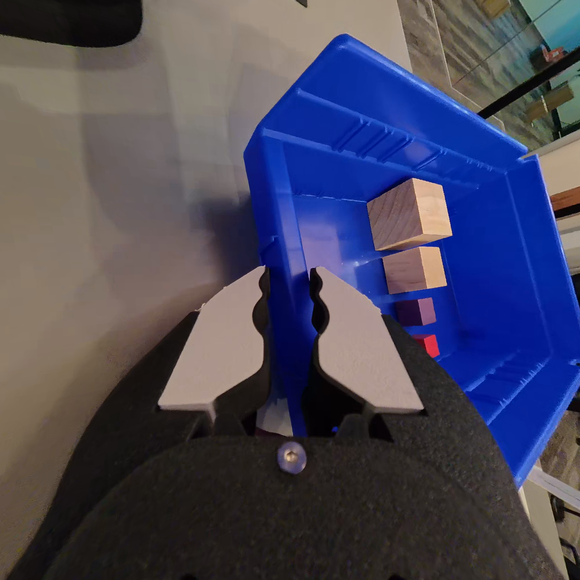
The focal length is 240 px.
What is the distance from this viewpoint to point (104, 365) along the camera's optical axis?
124 mm

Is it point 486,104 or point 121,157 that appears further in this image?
point 486,104

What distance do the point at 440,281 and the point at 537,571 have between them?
22.0cm

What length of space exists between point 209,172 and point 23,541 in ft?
0.680

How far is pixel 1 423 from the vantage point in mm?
103

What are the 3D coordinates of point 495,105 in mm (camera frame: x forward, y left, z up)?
(1168, -985, 887)

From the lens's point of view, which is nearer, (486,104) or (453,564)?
(453,564)

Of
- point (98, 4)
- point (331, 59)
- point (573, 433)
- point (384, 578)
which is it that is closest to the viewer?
point (384, 578)

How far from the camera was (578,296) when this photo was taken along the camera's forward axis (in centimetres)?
154.8

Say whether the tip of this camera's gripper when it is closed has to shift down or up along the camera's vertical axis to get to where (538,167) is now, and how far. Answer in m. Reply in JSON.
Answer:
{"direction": "up", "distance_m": 0.113}

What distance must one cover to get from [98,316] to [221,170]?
12.2 cm

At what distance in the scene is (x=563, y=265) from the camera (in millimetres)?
241

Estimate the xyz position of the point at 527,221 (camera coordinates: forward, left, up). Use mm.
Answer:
(256, -250, 72)

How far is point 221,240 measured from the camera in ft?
0.550

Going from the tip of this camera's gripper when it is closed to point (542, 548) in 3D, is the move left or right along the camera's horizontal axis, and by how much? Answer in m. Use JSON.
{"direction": "right", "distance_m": 0.043}

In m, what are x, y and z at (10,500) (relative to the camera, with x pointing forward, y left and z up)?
(0.101, 0.116, -0.087)

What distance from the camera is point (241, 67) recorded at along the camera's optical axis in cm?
20.0

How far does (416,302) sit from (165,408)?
9.06 inches

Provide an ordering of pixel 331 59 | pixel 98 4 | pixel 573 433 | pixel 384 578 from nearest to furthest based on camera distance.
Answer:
pixel 384 578
pixel 331 59
pixel 98 4
pixel 573 433

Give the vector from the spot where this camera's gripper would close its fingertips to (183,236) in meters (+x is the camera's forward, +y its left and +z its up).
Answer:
(0.012, 0.069, 0.024)

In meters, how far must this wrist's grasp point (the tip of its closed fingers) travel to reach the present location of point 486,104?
4.100

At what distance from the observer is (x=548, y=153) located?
2.742 meters

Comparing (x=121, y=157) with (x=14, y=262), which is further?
(x=121, y=157)

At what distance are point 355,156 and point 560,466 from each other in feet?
12.484

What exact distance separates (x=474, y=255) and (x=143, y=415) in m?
0.356

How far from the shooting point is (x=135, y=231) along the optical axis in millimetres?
141

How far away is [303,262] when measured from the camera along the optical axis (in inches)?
5.32
